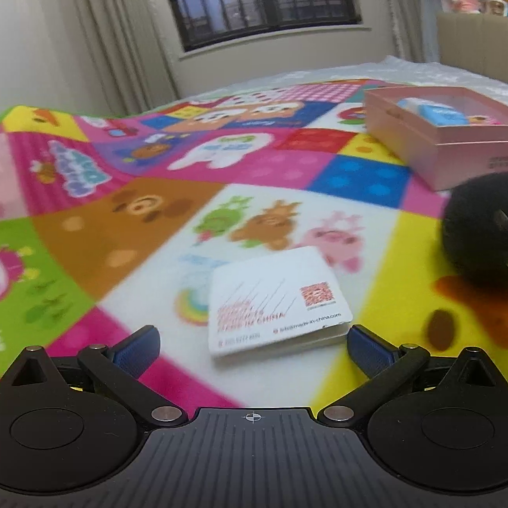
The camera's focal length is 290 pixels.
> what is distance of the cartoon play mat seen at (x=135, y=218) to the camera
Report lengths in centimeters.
about 32.7 centimeters
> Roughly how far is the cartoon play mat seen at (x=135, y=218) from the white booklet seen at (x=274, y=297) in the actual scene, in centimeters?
about 23.1 centimeters
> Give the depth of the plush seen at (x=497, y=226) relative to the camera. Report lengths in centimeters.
about 12.1 centimeters
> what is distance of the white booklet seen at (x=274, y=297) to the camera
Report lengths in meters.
about 0.170 meters
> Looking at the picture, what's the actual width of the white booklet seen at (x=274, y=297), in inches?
about 3.1 inches
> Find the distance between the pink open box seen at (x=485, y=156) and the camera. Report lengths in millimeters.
about 213 millimeters
